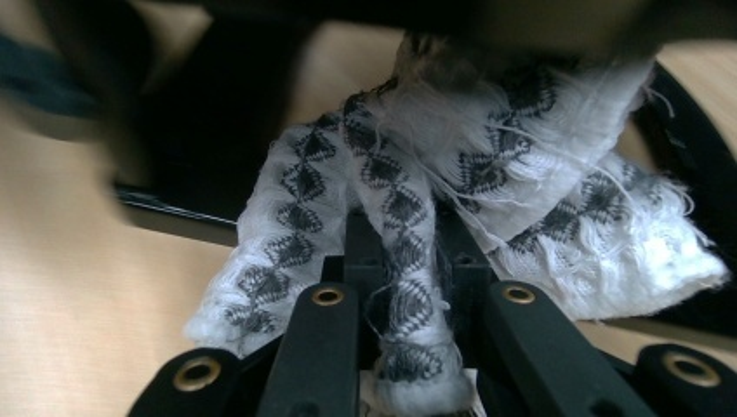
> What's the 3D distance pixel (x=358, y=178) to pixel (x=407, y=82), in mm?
About 27 millimetres.
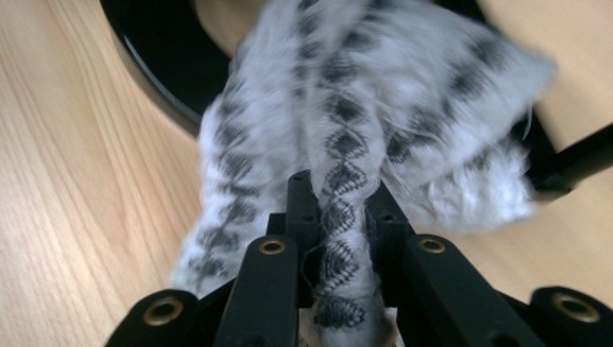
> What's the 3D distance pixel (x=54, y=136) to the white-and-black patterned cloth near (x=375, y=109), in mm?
About 121 millimetres.
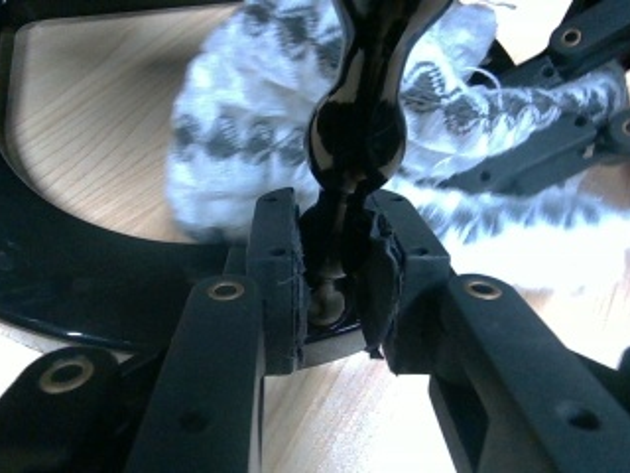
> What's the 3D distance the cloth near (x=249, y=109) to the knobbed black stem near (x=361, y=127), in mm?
About 39 millimetres.
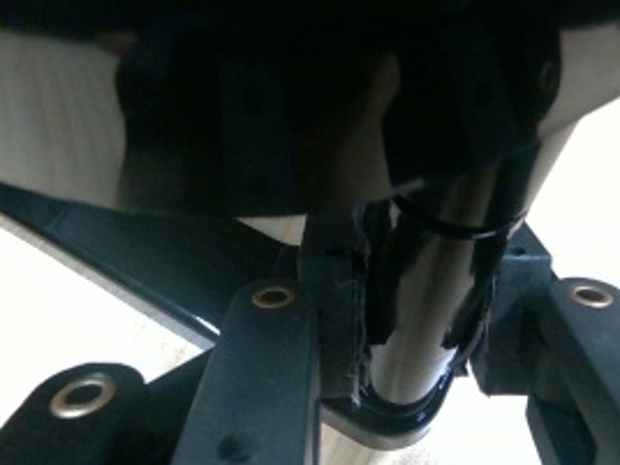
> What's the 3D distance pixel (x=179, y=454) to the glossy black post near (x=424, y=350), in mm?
About 45 millimetres.
